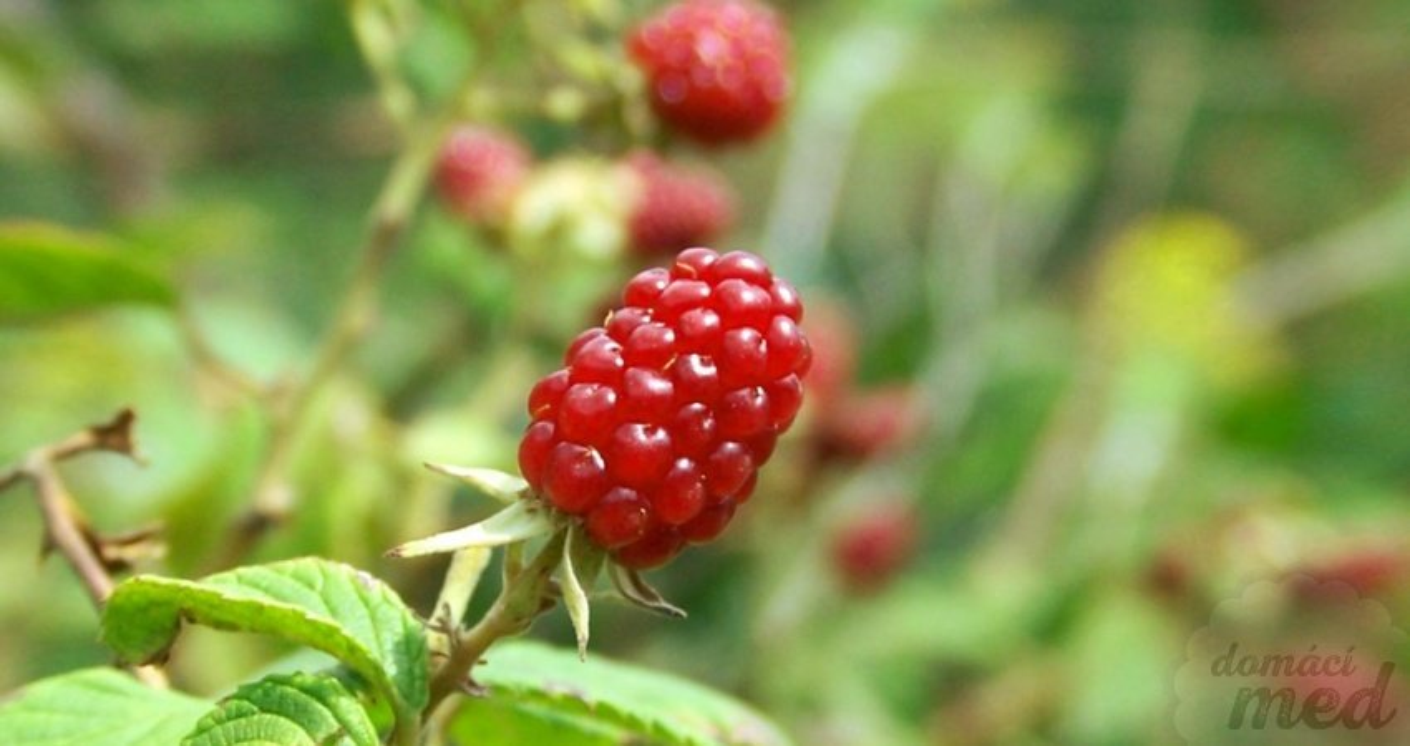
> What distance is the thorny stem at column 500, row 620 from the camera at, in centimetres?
~19.0 cm
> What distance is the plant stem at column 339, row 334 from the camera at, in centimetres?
~27.0 cm
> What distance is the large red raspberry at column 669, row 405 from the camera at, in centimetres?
~19.5 cm
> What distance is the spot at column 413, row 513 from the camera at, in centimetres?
~31.6 cm
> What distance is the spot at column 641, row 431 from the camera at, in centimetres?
~19.4 cm
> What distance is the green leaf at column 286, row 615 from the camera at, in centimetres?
~18.8 cm
